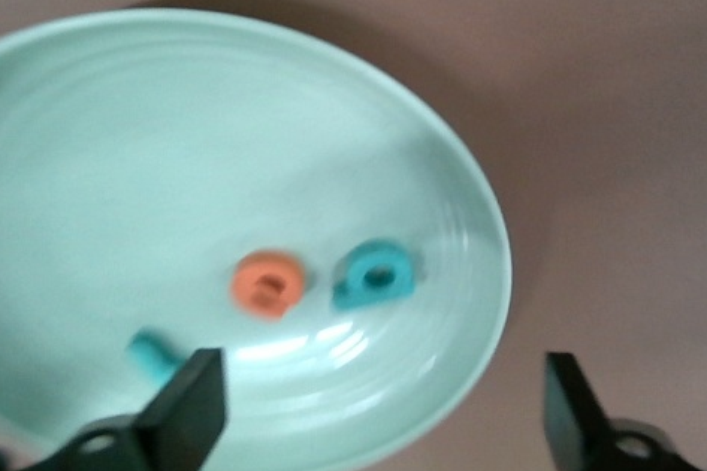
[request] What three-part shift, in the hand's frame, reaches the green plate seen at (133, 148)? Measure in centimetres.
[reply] left: 8, then up: 6, then forward: 3
